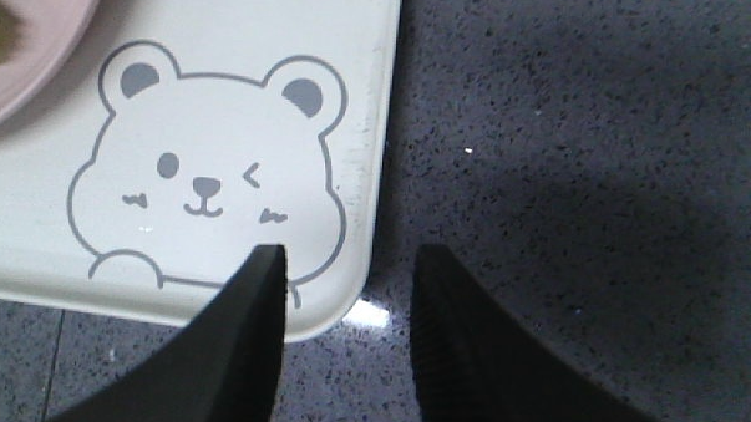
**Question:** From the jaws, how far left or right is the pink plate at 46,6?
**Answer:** Left by 0.13 metres

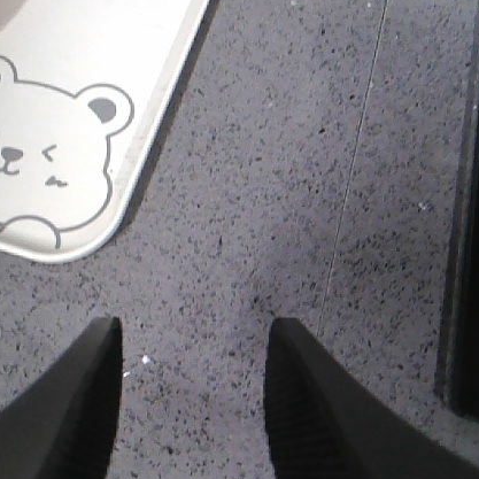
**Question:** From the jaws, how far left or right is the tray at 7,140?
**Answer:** Left by 0.10 metres

